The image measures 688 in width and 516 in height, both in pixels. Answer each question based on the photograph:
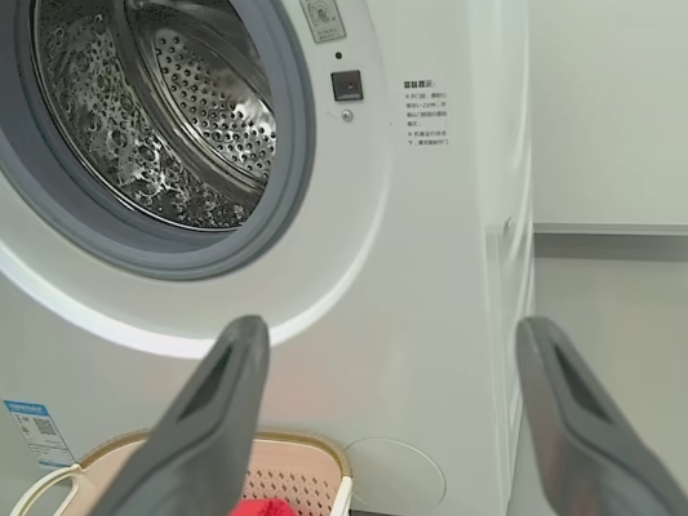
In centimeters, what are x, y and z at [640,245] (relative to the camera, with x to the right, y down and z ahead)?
(53.8, -2.2, 114.7)

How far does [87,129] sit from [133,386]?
0.246 meters

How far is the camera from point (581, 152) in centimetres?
103.4

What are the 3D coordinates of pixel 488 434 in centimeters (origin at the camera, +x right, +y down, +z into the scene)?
(12.6, 15.5, 54.2)

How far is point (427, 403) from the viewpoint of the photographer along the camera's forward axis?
0.544 m

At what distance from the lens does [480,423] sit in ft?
1.767

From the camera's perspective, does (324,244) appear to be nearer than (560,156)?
Yes

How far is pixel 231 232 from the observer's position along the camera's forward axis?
0.566m

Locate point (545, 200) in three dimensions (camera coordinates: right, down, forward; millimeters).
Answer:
(337, -95, 1078)

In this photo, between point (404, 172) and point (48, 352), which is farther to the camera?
point (48, 352)

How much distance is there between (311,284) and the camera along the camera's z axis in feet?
1.789

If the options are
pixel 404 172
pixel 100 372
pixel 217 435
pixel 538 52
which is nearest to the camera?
pixel 217 435

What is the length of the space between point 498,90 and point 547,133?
0.574m

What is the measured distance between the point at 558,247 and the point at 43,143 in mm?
920

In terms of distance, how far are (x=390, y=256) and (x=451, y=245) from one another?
0.158 ft

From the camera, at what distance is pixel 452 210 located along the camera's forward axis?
462 millimetres

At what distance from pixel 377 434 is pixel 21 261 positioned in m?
0.368

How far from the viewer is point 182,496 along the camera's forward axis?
75mm

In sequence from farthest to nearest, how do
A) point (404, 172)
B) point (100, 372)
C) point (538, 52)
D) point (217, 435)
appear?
1. point (538, 52)
2. point (100, 372)
3. point (404, 172)
4. point (217, 435)

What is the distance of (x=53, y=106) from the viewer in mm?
543

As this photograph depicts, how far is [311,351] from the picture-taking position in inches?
21.76

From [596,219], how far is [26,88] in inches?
34.21

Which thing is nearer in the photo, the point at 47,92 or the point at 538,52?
the point at 47,92
